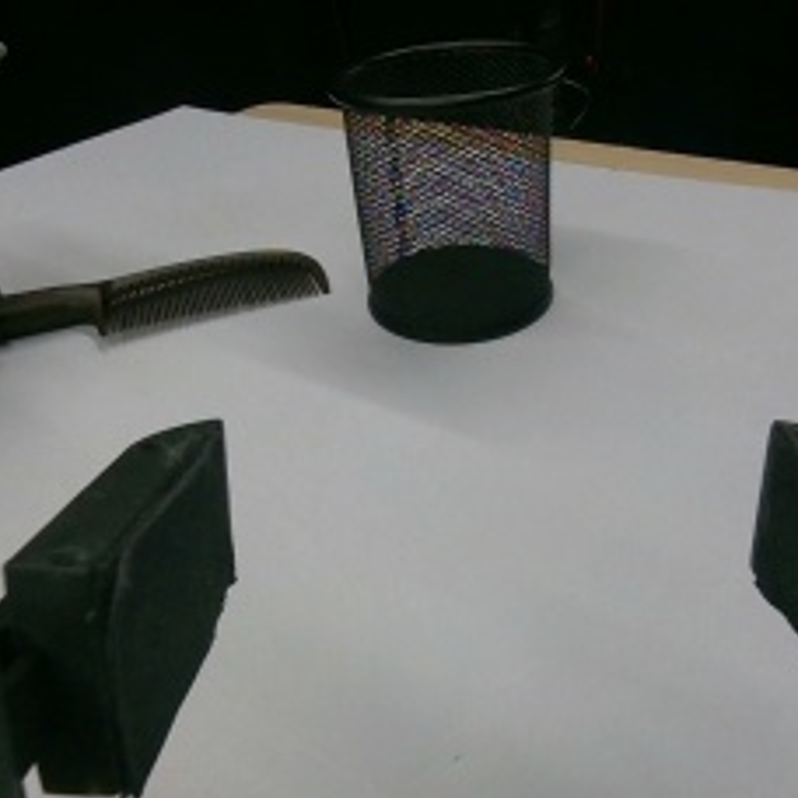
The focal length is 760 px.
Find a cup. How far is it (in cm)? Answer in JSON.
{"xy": [449, 103], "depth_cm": 25.5}
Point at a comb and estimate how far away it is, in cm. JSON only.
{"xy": [211, 288], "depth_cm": 36.2}
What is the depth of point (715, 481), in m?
0.240
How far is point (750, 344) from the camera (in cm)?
29.8
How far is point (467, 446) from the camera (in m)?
0.263
